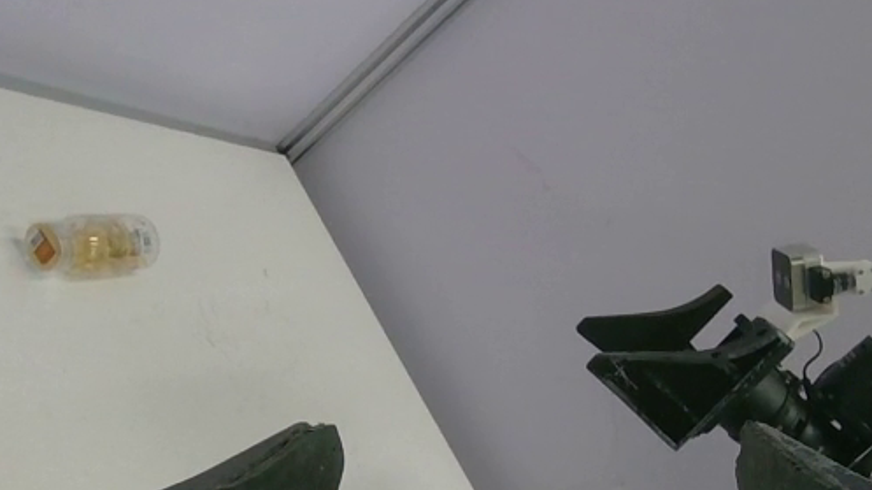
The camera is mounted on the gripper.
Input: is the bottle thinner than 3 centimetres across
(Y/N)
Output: N
